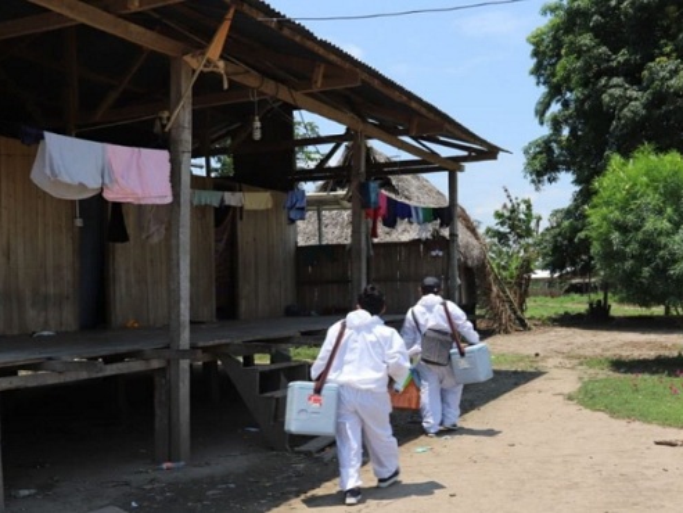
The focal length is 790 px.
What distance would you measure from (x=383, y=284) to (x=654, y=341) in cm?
668

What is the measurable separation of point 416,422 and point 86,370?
14.6 feet

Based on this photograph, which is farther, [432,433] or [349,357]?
[432,433]

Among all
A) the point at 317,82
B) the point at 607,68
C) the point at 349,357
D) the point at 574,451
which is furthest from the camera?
the point at 607,68

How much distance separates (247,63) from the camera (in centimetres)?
915

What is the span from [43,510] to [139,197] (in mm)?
2922

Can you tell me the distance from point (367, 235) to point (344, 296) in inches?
69.4

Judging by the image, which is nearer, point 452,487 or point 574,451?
point 452,487

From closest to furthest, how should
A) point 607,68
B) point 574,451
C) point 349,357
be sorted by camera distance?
point 349,357
point 574,451
point 607,68

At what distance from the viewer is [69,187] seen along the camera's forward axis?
726 centimetres

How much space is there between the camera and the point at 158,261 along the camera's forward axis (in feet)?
35.9

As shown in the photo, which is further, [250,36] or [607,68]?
[607,68]

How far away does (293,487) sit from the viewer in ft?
22.0

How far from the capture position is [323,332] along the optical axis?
10.8m

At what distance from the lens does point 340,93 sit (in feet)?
36.5

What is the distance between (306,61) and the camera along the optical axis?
9046mm

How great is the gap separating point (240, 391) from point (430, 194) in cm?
1298

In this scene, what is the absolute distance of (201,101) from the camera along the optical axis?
9.71 meters

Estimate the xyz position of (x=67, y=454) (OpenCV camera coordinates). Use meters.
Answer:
(-2.82, 2.03, 8.11)

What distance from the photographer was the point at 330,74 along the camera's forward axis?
9.45m

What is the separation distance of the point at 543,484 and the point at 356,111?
22.2 ft

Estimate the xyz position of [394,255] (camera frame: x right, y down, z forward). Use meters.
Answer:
(1.12, -0.01, 16.85)

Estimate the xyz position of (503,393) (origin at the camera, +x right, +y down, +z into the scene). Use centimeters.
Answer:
(236, 199, 1149)
